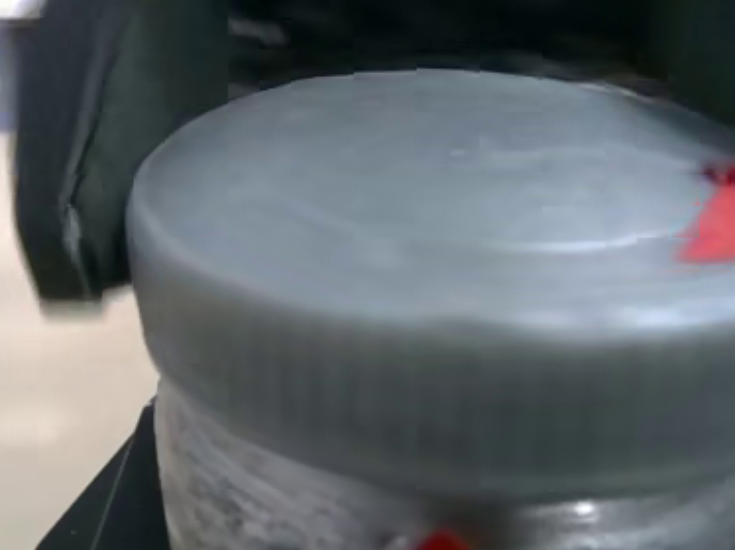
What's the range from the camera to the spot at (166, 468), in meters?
0.061 meters.
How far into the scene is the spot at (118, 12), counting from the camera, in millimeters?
69 millimeters.
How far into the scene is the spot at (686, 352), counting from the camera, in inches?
2.0 inches.
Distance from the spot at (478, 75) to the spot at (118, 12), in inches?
1.3 inches.
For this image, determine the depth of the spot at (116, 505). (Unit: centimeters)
6.6 centimeters.
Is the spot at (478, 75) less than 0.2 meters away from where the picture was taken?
Yes.
